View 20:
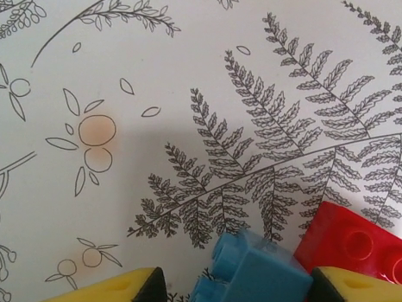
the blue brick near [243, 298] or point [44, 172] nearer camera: The blue brick near [243, 298]
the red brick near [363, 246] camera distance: 0.09 meters
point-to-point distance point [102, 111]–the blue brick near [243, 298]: 0.08 meters
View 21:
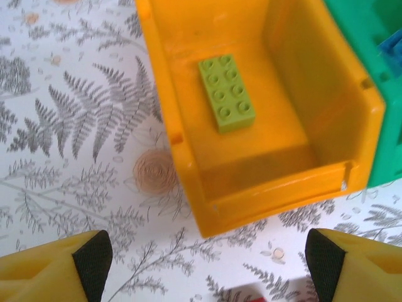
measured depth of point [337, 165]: 0.16 meters
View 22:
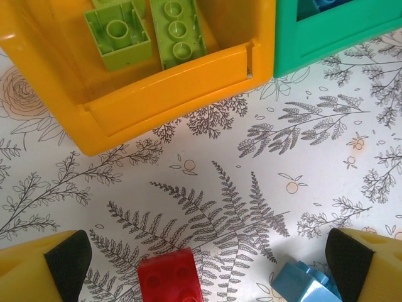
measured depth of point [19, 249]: 0.07 meters
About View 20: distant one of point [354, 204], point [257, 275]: Point [354, 204]
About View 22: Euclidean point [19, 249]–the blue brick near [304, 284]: 0.13 meters
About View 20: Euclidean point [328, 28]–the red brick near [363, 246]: 0.08 meters
